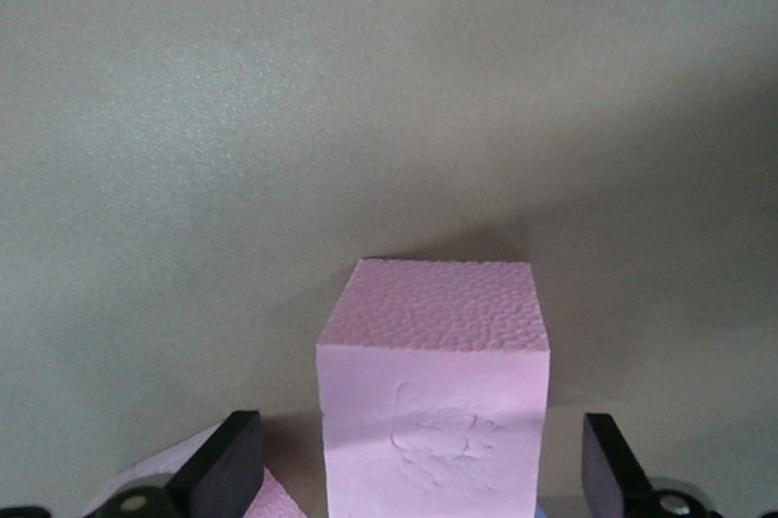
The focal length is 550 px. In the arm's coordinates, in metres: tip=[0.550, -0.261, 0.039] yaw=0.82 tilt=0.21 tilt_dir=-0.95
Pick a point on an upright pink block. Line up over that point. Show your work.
Upright pink block: pixel (434, 408)
Where the gripper would land: (421, 444)
Error right in the image ≈ 0.005 m
Error up in the image ≈ 0.022 m
Image right, in the arm's axes = (cos(yaw), sin(yaw)) = (cos(0.82), sin(0.82)) = (0.682, 0.731)
Image up, in the arm's axes = (-sin(yaw), cos(yaw)) = (-0.731, 0.682)
Move = error right * image right + error up * image up = 0.005 * (0.682, 0.731) + 0.022 * (-0.731, 0.682) = (-0.013, 0.019) m
New position = tip + move = (0.550, -0.261) + (-0.013, 0.019) = (0.537, -0.242) m
Distance to move = sqrt((-0.013)^2 + 0.019^2) = 0.023 m
Lined up before the move (within 0.02 m)? 0.023 >= 0.02, so no
